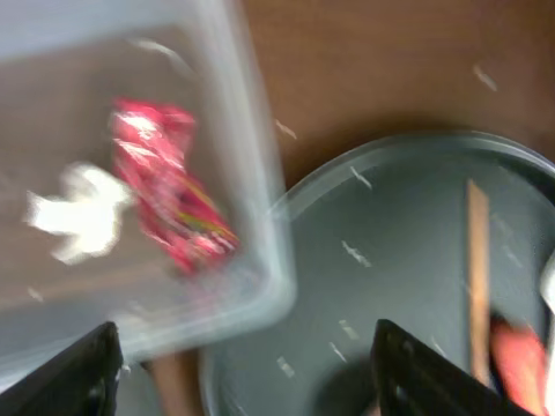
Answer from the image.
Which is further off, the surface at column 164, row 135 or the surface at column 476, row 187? surface at column 476, row 187
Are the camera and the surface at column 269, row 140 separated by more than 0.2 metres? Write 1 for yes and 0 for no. 1
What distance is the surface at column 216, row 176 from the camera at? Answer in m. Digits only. 0.271
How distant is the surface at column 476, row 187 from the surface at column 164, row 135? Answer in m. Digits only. 0.247
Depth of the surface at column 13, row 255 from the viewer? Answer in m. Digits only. 0.249
